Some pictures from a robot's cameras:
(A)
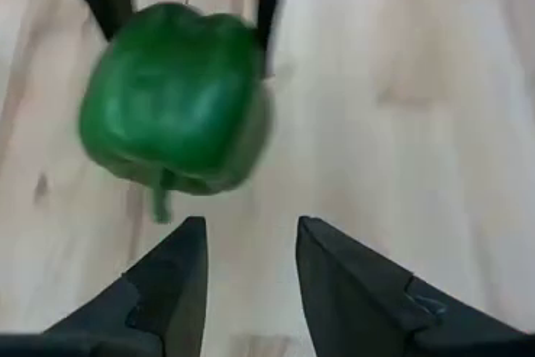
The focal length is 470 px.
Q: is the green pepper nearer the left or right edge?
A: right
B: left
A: B: left
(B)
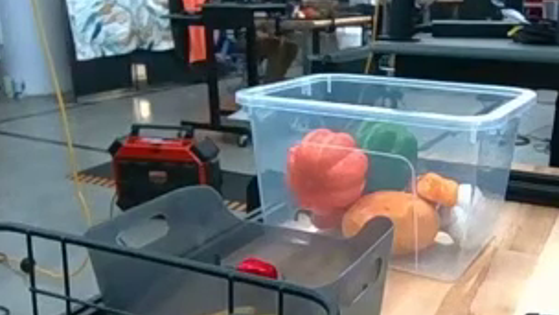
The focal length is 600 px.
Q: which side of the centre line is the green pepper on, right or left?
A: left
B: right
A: B: right
